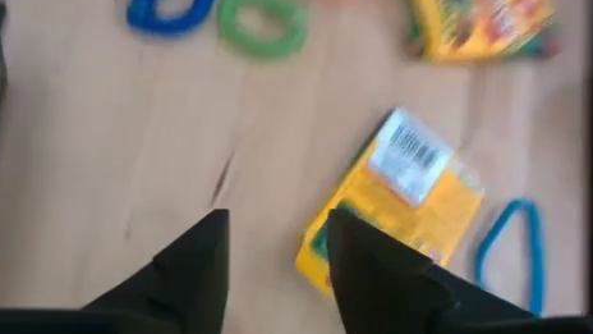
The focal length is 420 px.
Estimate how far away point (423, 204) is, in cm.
22.5
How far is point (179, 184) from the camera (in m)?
0.213
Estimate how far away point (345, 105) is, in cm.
24.4
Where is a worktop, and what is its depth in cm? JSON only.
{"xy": [119, 165], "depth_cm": 20.9}
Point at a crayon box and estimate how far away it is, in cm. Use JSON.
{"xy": [389, 214], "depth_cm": 22.0}
